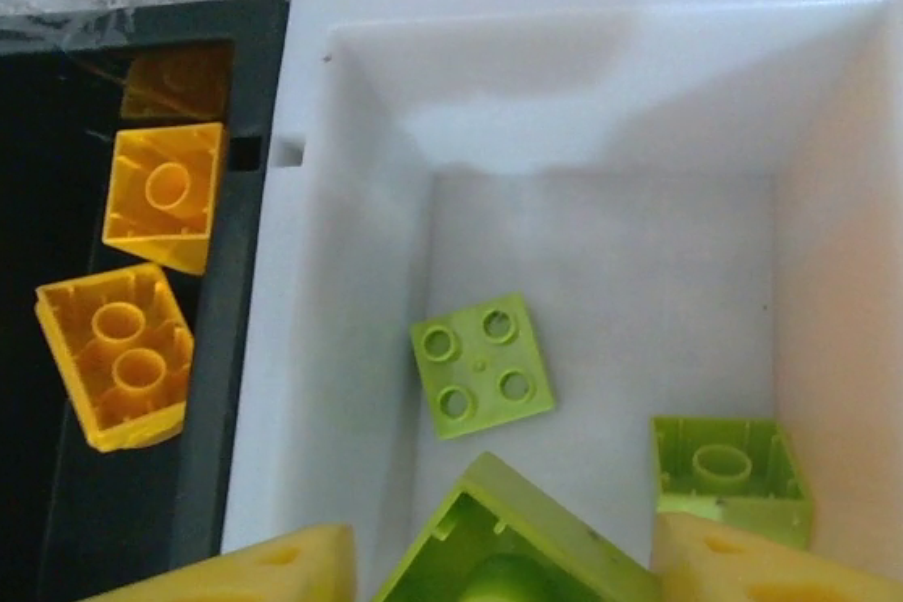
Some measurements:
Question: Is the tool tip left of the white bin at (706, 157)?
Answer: Yes.

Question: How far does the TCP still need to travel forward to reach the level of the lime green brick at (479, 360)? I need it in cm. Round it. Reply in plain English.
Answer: The along-axis distance from the fingertips to the lime green brick at (479, 360) works out to 7 cm.

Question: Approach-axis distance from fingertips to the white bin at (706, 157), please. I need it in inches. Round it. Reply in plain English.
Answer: To be level with the white bin at (706, 157), the gripper must still advance 4 in.

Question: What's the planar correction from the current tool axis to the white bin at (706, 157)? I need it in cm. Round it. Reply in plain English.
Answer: The sideways and vertical offset from the gripper's axis to the white bin at (706, 157) is 6 cm to the right and 4 cm up.

